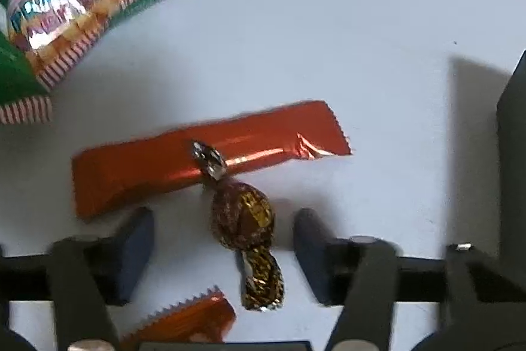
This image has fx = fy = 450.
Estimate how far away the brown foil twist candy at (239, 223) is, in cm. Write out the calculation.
Real span ~ 2.4 cm
Edges: (211, 230), (274, 216)
Span in the image = sqrt((274 - 211)**2 + (230 - 216)**2) = 65 px
Depth = focal length * real span / span in the image = 450 * 2.4 / 65 = 16.6 cm
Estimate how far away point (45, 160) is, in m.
0.193
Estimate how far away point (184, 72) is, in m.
0.228
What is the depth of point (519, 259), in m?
0.139
